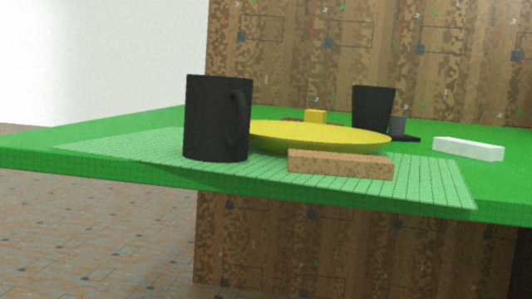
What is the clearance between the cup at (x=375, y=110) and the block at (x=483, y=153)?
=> Approximately 8.4 cm
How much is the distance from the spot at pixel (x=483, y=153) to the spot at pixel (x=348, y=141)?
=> Approximately 22.2 cm
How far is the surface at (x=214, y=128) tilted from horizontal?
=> Approximately 90°
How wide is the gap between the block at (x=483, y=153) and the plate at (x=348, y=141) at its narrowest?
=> Approximately 14.9 cm
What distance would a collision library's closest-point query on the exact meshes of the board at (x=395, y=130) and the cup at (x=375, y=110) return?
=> Approximately 1.3 cm
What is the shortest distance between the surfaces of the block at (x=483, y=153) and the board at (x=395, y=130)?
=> Approximately 8.5 cm
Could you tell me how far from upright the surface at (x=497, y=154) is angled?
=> Approximately 0°
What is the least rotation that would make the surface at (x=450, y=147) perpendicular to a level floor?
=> Approximately 0°
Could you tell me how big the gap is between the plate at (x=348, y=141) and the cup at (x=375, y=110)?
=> Approximately 5.6 cm
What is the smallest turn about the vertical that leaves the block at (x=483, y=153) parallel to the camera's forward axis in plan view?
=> Approximately 33°
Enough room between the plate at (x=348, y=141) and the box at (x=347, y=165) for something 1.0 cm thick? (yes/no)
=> Yes
